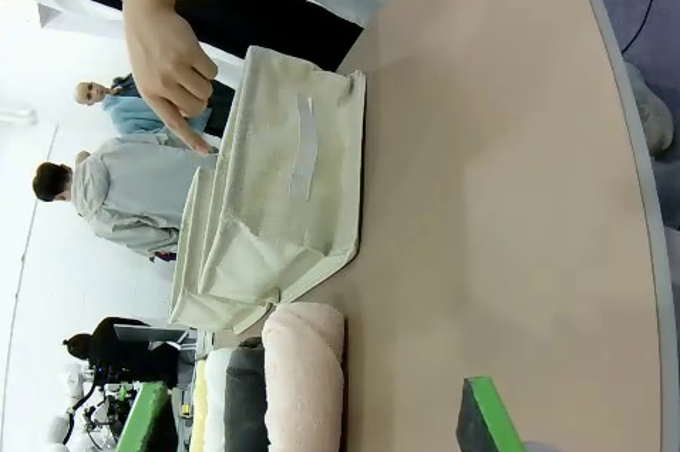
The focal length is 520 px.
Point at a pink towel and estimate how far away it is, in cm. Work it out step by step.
Location: (299, 415)
Edge pixels: (266, 420), (340, 424)
Apparent size = √((340 − 266)² + (424 − 420)²) = 74 px
Actual size ≈ 6.6 cm
Distance from the camera = focal length × actual size / apparent size = 520 × 6.6 / 74 = 46.4 cm
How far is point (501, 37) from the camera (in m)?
0.318
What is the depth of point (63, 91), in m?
4.196
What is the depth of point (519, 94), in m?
0.294
